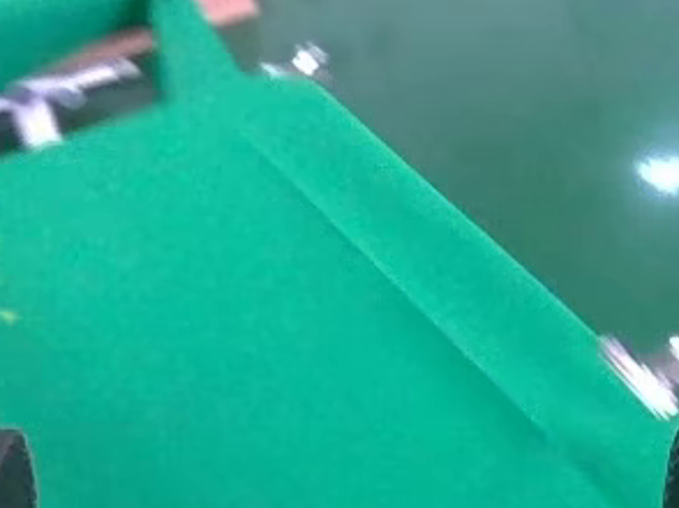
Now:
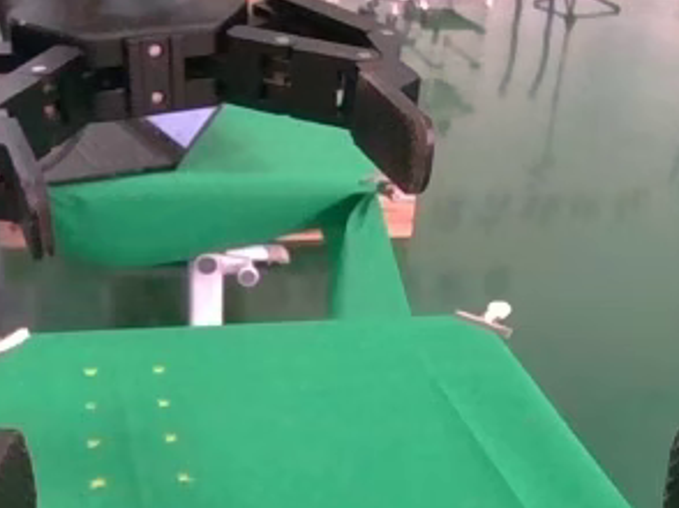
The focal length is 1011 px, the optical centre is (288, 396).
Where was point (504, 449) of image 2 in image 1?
[336, 198]
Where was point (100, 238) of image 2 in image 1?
out of view
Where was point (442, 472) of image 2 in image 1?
[273, 239]
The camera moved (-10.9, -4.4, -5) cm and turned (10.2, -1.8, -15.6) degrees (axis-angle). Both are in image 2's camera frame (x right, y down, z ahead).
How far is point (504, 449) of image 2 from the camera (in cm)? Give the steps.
Same point in image 1: (336, 198)
Lens distortion: small
Without the rotation = (336, 198) rotated by (-10.2, 1.8, 15.6) degrees = (393, 402)
Parallax in x = 393 - 504 = -111 px
Pixels from centre = 393 - 288 = 105 px
Depth = (focal length * move right - pixels from centre * move ahead) / parallax = (1011 * (-10.9) - 105 * (-5)) / (-111) = (-11019.9 - (-525)) / (-111) = -10494.9 / (-111) = 94.5 cm
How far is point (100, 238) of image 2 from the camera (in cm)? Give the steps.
Same point in image 1: out of view, so can't triangulate
Estimated depth ≈ 151.6 cm
